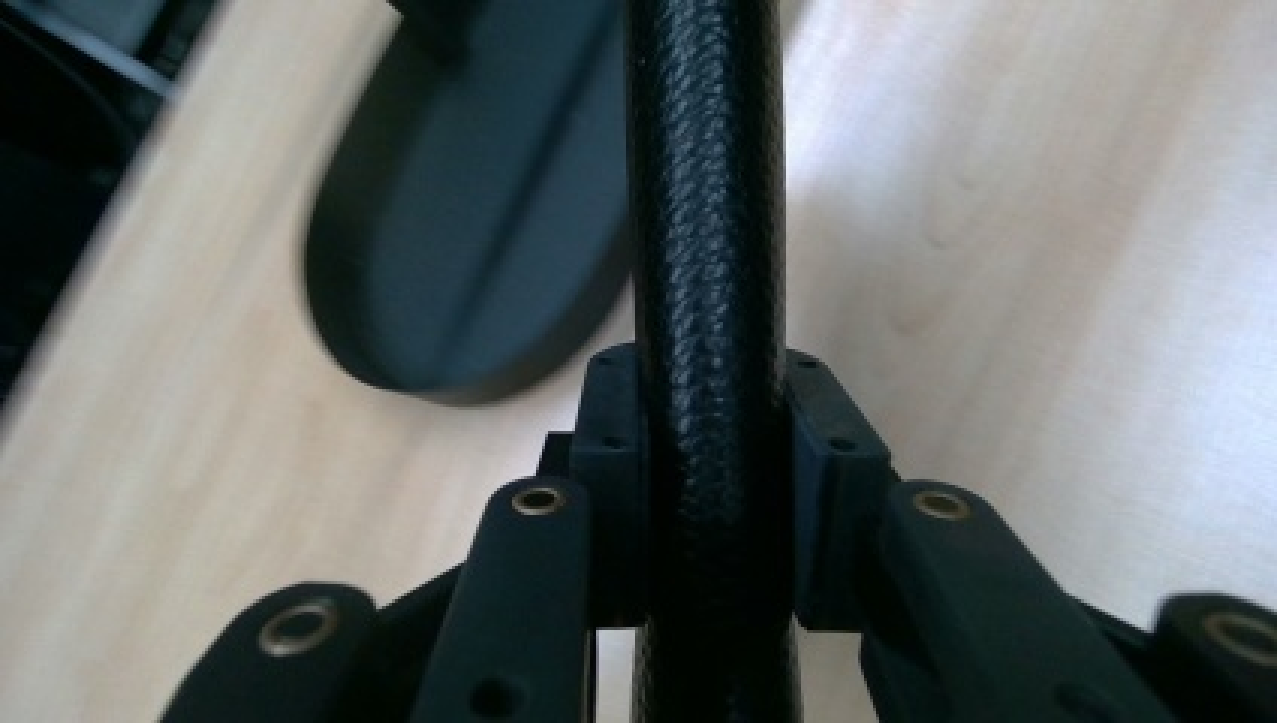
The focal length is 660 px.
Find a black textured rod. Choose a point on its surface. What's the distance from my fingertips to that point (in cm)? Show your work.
Where the fingertips would meet: pixel (694, 405), depth: about 11.4 cm
Black textured rod: pixel (703, 302), depth: about 8.8 cm
Ahead = object depth - fingertip depth = 8.8 - 11.4 = -2.6 cm
Right of the fingertips: about -0.1 cm
Down from the fingertips: about -1.5 cm
Distance = sqrt(ahead^2 + right^2 + down^2) = sqrt((-2.6)^2 + (-0.1)^2 + (-1.5)^2) = 3.0 cm
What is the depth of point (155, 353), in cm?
35.6
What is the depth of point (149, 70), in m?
1.196
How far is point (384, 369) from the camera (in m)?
0.274
